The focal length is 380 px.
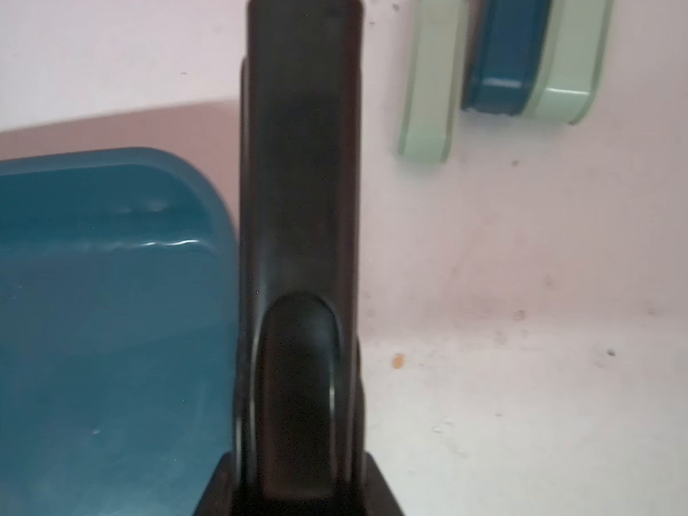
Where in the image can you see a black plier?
(303, 153)

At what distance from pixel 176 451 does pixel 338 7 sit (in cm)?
21.3

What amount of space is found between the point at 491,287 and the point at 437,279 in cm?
2.6

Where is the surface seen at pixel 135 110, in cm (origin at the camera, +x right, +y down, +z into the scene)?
(-13.8, -9.1, 23.6)

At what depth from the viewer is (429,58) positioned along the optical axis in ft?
0.651

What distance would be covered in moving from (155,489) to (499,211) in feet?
0.761

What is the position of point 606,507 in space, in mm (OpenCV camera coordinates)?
(116, 105, 189)

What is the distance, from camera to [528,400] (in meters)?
0.197

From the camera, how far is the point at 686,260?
20.4 centimetres

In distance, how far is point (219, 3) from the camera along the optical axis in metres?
0.246

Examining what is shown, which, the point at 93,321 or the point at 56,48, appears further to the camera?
the point at 56,48

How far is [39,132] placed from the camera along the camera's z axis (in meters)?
0.239

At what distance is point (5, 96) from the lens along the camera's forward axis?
24.6 cm

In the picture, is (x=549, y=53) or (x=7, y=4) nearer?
(x=549, y=53)

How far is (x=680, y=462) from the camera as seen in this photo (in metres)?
0.190

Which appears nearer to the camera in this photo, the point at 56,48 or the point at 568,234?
the point at 568,234

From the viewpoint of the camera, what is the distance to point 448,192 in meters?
0.215

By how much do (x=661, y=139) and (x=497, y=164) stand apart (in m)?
0.077
